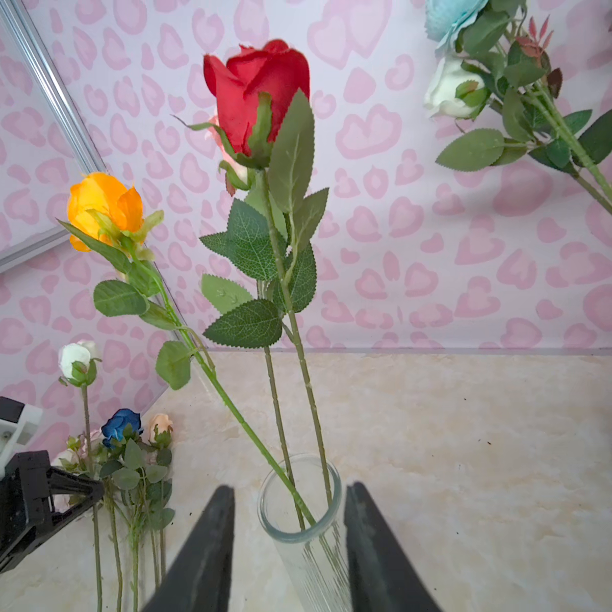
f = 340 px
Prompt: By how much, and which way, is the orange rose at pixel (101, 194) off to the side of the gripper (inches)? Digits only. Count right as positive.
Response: -6

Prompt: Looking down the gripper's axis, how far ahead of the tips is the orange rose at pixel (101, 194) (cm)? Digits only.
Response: 24

